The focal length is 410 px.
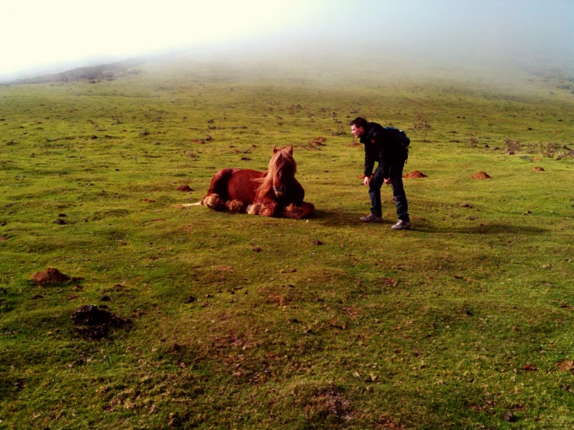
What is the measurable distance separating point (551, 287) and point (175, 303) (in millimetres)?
6443

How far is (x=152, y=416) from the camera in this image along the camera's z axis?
13.5 ft

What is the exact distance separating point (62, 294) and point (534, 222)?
1138cm

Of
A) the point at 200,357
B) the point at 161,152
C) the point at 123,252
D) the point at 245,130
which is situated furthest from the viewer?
the point at 245,130

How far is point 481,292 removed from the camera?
712 cm

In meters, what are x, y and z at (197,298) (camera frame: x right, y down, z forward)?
(-1.43, 1.34, 6.63)

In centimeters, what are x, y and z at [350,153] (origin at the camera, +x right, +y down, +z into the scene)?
(403, -391, 2617)

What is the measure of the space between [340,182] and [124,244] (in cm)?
1011

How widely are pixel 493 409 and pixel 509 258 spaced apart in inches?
198

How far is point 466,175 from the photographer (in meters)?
18.8

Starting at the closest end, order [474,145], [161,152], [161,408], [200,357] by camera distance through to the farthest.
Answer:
[161,408] < [200,357] < [161,152] < [474,145]

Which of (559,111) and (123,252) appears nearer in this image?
(123,252)

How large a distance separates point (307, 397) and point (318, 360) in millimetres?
770

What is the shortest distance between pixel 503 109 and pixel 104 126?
61550mm

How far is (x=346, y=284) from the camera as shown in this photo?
7152 mm

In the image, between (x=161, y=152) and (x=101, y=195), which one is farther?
(x=161, y=152)

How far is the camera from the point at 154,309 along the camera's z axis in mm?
6184

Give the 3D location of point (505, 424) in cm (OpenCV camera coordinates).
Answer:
(221, 212, 418)

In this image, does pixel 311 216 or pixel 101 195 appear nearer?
pixel 311 216

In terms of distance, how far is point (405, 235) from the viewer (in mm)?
9828

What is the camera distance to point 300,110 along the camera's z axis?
2265 inches

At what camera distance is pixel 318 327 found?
583 centimetres

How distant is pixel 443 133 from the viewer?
39438 millimetres
